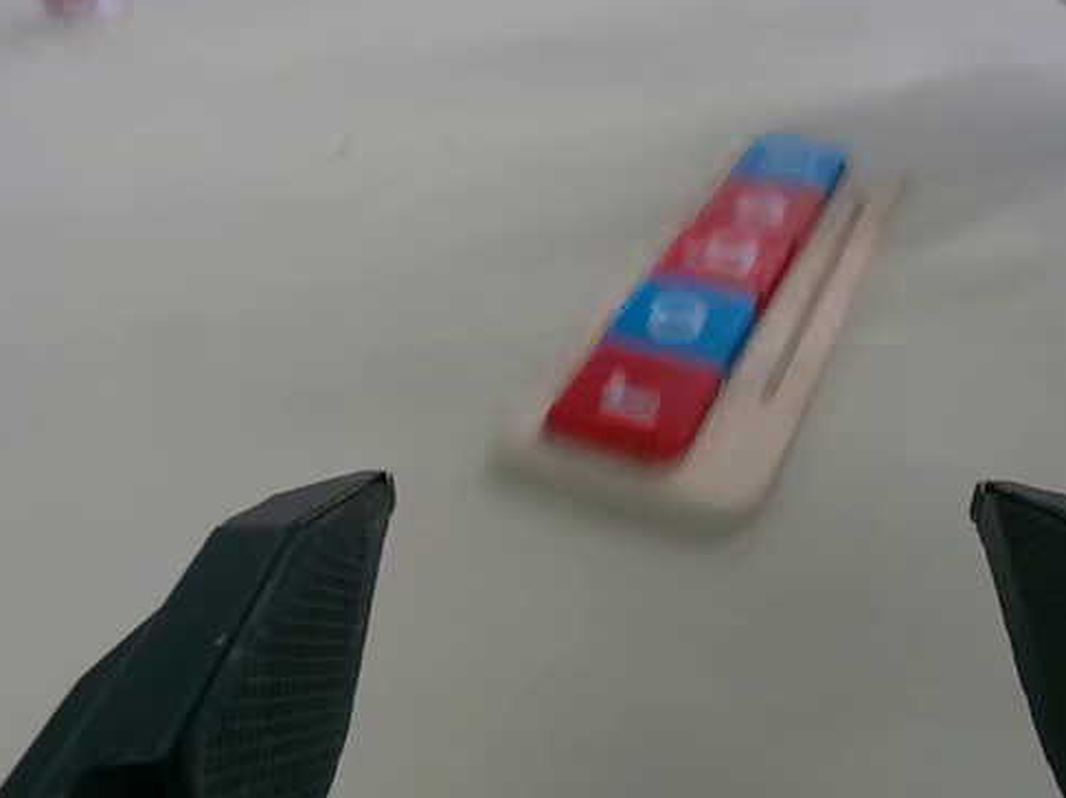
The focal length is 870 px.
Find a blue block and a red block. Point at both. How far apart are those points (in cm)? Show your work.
Blue block: at (696, 323), depth ≈ 21.2 cm
Red block: at (632, 404), depth ≈ 19.3 cm
Gap in the image plane ≈ 2.6 cm
Depth gap = 21.2 - 19.3 = 1.9 cm
Total distance = √(gap in the image plane² + depth gap²) = √(2.6² + 1.9²) = 3.2 cm
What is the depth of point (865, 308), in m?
0.226
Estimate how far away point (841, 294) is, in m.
0.226
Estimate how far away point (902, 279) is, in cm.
23.5
